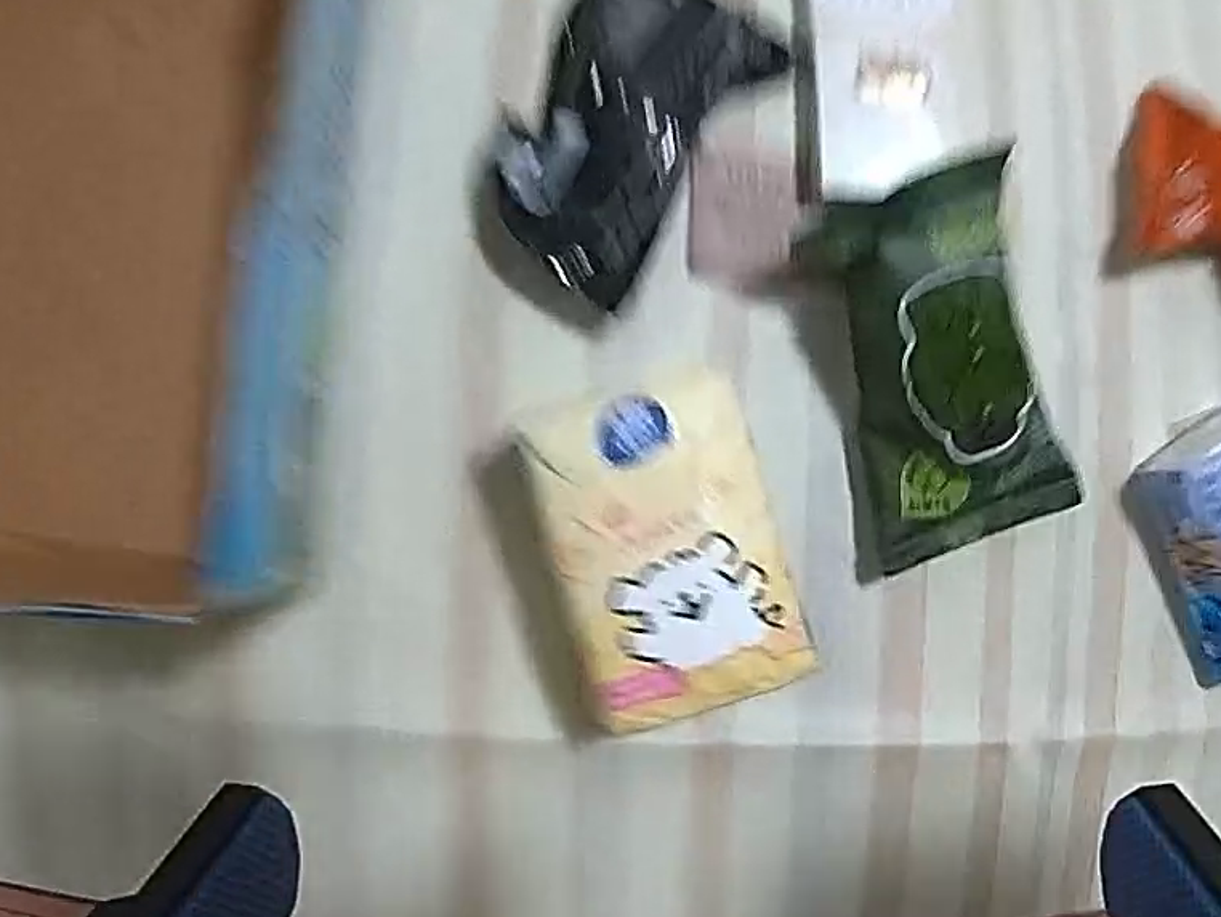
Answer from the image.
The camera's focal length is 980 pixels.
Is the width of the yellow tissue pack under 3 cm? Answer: No.
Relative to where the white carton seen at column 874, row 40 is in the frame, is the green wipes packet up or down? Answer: down
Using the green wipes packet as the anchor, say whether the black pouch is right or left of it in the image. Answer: left
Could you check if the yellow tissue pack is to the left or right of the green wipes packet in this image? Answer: left
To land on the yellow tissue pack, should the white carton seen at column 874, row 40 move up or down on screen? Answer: down
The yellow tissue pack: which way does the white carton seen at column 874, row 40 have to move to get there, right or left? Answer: left
